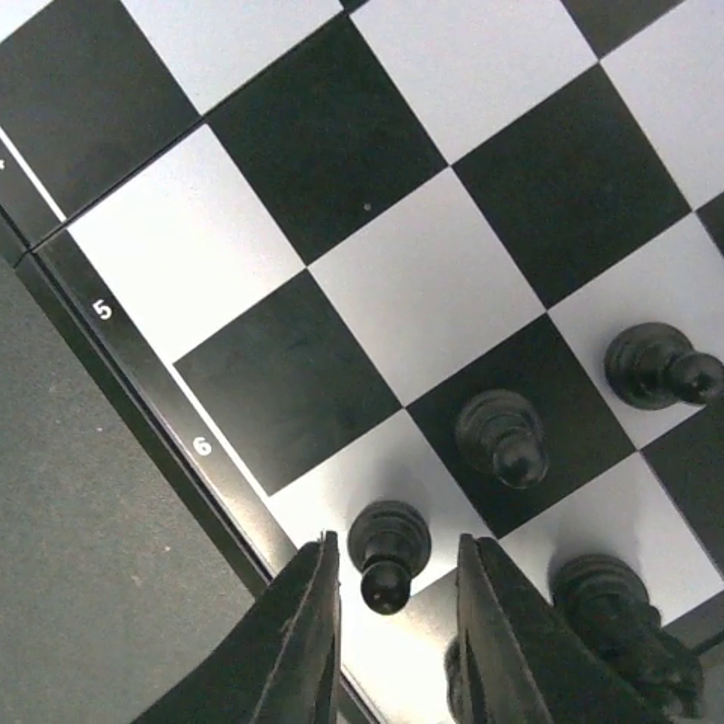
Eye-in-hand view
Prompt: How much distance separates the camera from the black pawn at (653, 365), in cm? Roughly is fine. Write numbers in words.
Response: ten centimetres

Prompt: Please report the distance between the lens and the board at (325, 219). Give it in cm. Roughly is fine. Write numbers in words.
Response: eleven centimetres

